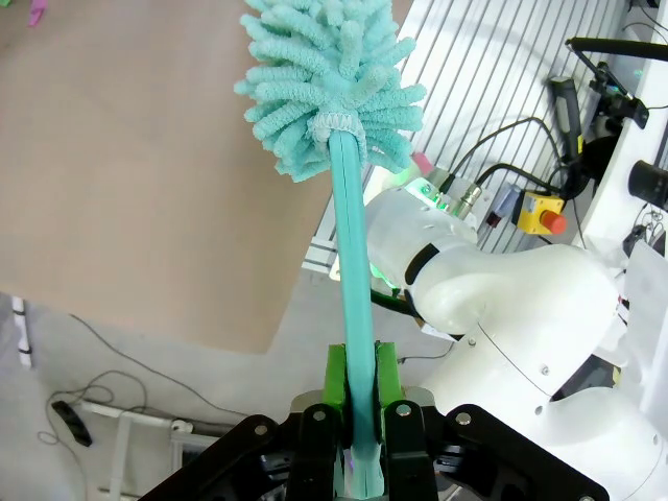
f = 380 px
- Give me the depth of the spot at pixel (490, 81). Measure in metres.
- 0.557 m
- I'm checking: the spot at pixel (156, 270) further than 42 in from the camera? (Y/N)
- N
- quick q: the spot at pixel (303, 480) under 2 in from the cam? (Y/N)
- N
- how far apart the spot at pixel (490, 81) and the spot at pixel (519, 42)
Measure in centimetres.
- 10.3 cm
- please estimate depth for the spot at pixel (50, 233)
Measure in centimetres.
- 36.1 cm
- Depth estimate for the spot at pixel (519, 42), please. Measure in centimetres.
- 53.2 cm
